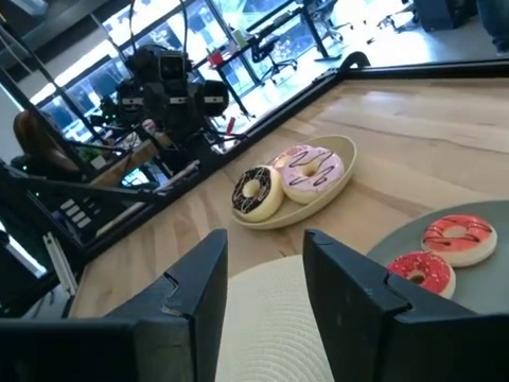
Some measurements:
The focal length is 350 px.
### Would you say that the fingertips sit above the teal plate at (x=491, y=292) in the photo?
yes

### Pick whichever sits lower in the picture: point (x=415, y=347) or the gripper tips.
point (x=415, y=347)

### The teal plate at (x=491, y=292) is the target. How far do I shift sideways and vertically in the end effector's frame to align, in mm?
160 mm to the right, then 91 mm down

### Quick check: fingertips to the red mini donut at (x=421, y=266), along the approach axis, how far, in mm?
123 mm

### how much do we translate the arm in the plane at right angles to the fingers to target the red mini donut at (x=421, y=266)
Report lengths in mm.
125 mm to the right, then 88 mm down

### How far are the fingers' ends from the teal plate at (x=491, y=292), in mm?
208 mm

